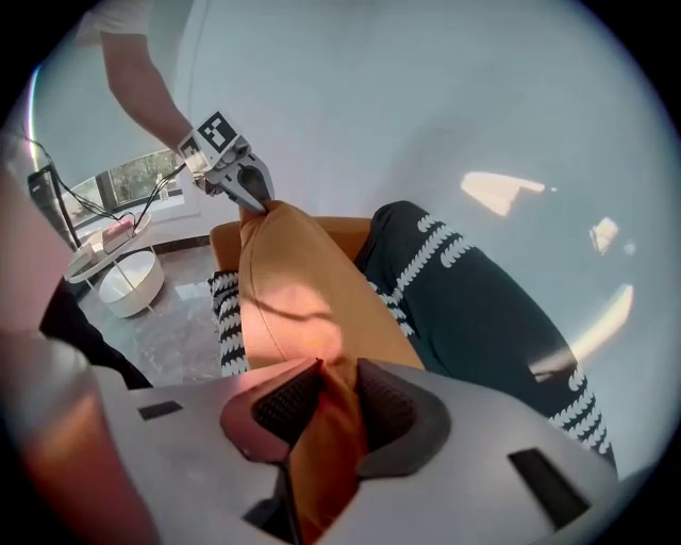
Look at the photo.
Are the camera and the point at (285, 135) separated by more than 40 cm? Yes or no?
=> Yes
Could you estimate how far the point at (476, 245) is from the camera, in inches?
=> 14.5 in
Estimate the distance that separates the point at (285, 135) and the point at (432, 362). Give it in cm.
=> 140.7 cm
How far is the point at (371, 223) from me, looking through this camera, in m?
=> 0.598 m
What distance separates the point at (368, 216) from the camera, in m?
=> 0.723 m
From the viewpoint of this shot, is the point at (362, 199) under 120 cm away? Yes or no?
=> Yes
